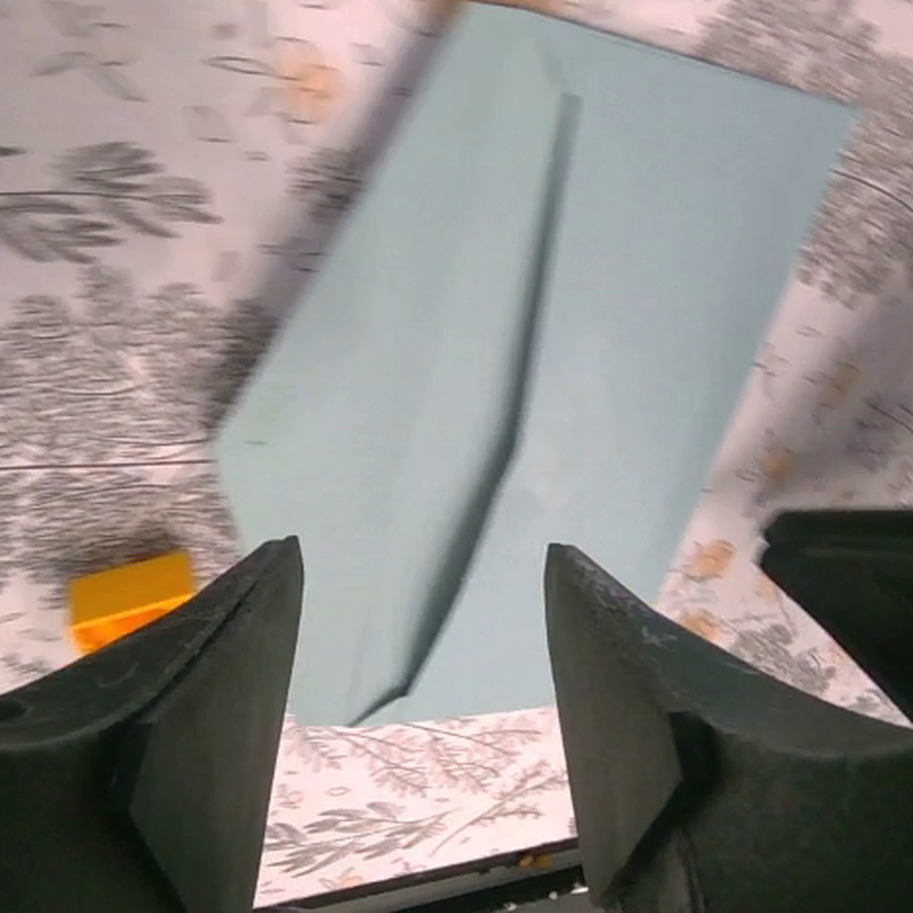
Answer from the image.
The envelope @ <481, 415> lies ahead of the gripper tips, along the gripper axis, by 3in.
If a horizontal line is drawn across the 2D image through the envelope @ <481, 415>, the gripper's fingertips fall below it.
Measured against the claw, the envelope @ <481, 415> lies right.
